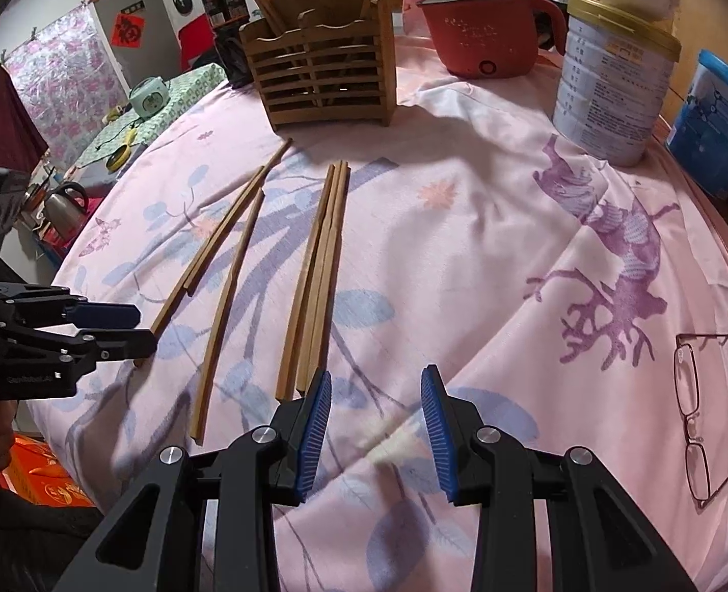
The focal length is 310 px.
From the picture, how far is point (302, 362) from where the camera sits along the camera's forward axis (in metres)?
0.172

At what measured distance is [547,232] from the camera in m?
0.199

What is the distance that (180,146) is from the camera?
1.174 feet

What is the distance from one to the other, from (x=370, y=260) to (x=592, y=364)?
156mm

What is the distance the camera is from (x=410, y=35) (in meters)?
0.417

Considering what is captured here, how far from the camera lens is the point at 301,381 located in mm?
167

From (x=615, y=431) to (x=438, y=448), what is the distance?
0.126m

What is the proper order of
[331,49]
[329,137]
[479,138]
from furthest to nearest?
1. [329,137]
2. [479,138]
3. [331,49]

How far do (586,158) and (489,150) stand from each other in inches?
4.35

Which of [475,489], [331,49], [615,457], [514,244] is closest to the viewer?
[475,489]

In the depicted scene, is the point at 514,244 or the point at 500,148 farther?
the point at 500,148

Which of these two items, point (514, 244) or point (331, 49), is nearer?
point (514, 244)

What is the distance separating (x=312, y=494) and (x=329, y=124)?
1.107ft

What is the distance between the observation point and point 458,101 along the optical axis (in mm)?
303

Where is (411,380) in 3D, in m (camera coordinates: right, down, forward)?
(0.025, 0.045, 0.162)

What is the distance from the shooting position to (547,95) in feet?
0.987

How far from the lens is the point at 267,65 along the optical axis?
0.810ft

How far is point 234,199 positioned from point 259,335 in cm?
14.7

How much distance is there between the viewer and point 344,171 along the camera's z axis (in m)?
0.257

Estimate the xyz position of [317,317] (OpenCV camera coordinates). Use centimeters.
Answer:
(-2.8, 1.3, 18.6)

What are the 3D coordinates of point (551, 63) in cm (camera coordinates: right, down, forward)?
(29.1, -36.8, 32.6)

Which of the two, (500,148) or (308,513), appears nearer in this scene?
(308,513)

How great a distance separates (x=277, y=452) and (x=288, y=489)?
0.52 inches
